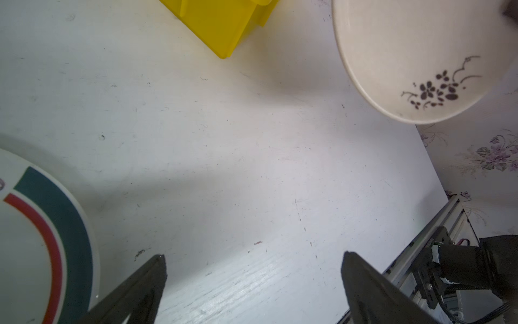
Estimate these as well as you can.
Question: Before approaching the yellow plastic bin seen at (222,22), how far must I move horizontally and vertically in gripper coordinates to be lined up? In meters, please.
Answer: Move the gripper 0.033 meters left and 0.124 meters up.

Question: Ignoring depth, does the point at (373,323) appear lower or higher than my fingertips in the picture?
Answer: In the picture, the point at (373,323) appears lower than the fingertips.

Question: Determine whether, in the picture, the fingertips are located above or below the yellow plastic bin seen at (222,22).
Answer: The fingertips appear below the yellow plastic bin seen at (222,22) in the picture.

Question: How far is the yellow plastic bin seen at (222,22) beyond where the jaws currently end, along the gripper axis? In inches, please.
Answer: Still 7.0 inches.

